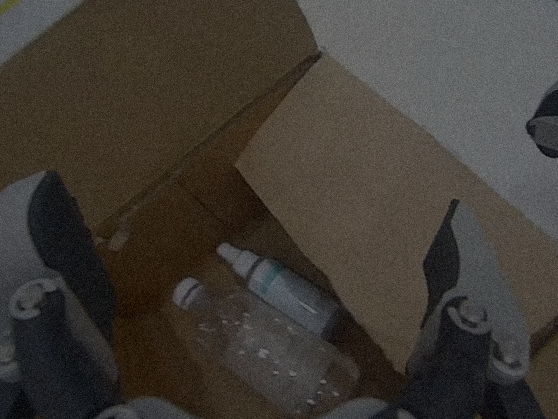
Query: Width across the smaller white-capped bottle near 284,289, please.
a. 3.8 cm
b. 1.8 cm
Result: a
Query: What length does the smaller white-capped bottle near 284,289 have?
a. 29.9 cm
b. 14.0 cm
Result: b
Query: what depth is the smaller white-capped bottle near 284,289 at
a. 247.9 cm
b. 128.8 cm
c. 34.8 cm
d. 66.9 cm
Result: c
